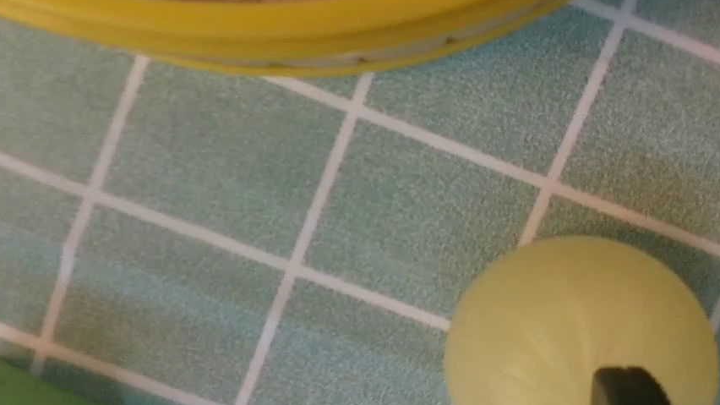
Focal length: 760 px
Prompt: Depth reading at the point at x=620, y=309?
[A] 4.2 cm
[B] 6.3 cm
[C] 9.6 cm
[D] 14.4 cm
Response: [D] 14.4 cm

Prompt: Which is closest to the camera between the point at x=501, y=254 and the point at x=302, y=8?
[A] the point at x=302, y=8
[B] the point at x=501, y=254
Response: [A] the point at x=302, y=8

Prompt: need distance the point at x=501, y=254 to the point at x=357, y=216
[A] 1.6 cm
[B] 0.8 cm
[C] 3.5 cm
Response: [C] 3.5 cm

Prompt: For this image, is the point at x=357, y=216 less than 10 cm away from the camera?
[A] No
[B] Yes
Response: [A] No

Prompt: Is the camera more than 40 cm away from the point at x=177, y=221?
[A] Yes
[B] No
Response: [B] No

